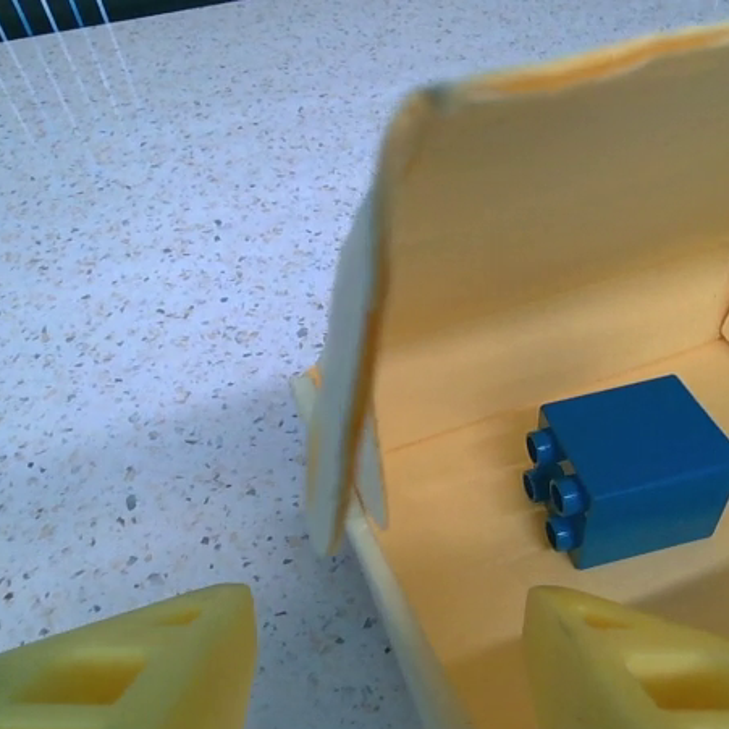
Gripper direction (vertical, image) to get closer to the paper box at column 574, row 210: up.
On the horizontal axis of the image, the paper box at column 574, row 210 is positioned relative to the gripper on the right.
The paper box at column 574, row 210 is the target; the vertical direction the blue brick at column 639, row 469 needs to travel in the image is up.
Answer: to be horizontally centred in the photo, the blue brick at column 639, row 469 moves left.
